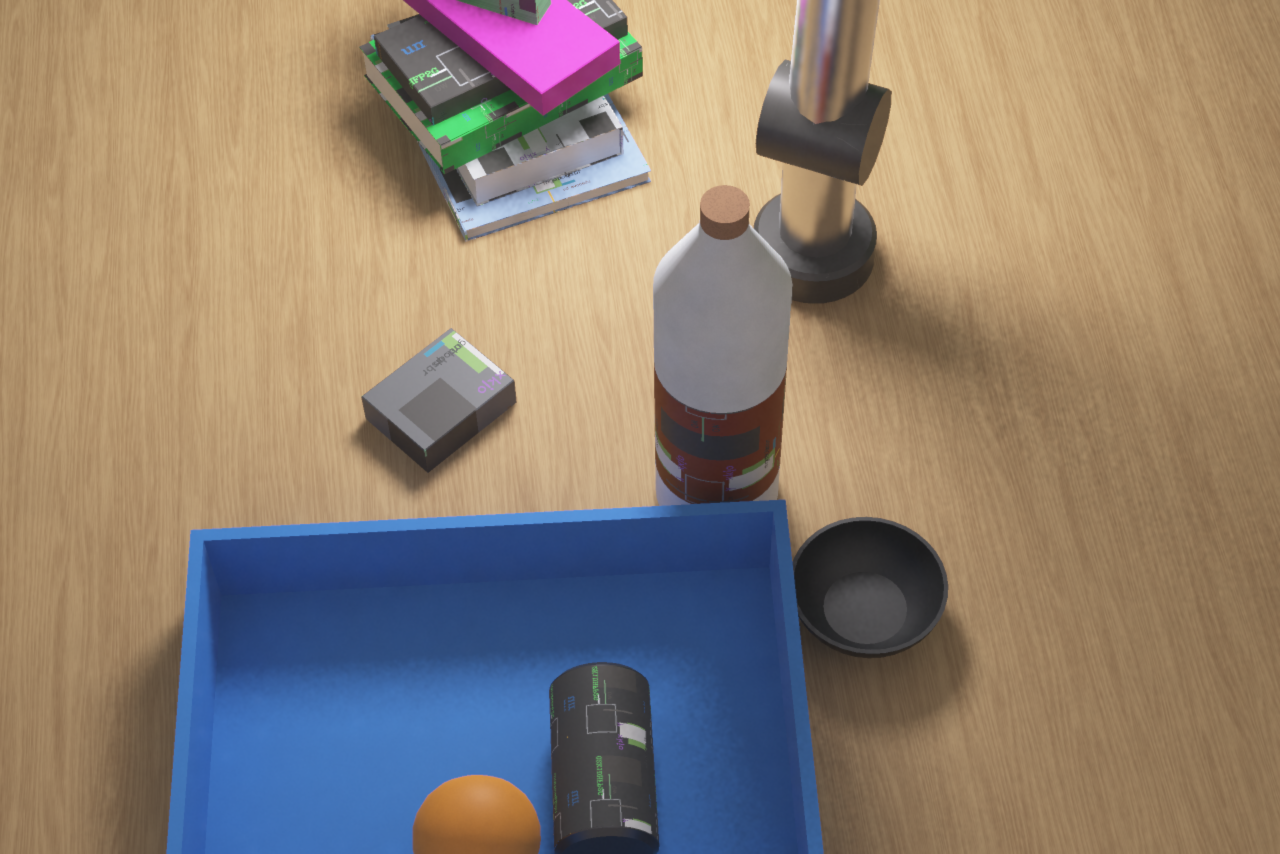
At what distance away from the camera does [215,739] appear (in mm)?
1482

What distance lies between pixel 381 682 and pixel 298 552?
0.104m

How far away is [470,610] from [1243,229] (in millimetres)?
676

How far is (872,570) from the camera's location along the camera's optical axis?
60.95 inches

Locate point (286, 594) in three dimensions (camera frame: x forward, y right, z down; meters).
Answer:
(1.545, -0.246, 0.116)

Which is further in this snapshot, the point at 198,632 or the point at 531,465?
the point at 531,465

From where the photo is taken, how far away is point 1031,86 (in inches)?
71.46

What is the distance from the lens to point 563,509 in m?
1.586

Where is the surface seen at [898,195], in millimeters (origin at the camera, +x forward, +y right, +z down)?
(1750, 203, -182)

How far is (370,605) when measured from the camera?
1.539 metres

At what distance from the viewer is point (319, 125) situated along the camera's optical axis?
1.801 meters

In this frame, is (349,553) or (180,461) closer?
(349,553)

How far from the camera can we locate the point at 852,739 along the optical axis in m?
1.479

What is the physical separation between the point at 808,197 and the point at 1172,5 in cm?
45.0

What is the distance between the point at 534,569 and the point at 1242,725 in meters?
0.488

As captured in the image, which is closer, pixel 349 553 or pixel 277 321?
pixel 349 553

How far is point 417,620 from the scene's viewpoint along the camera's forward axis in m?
1.532
